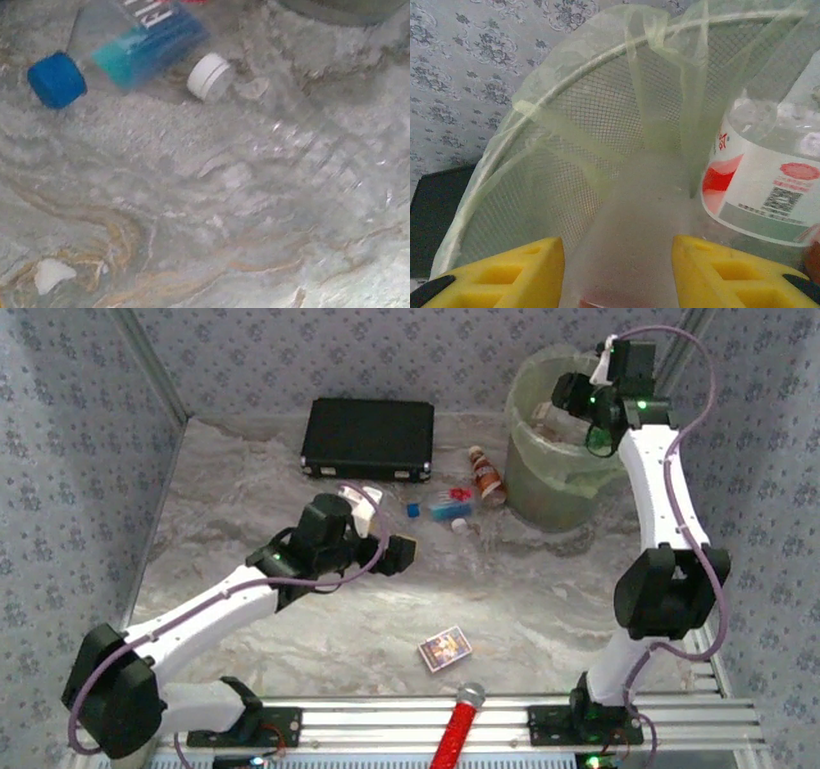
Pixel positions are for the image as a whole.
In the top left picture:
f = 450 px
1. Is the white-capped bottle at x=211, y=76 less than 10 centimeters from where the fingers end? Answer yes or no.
no
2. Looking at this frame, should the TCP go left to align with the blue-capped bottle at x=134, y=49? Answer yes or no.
yes
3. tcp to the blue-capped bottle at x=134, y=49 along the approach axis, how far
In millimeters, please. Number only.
212
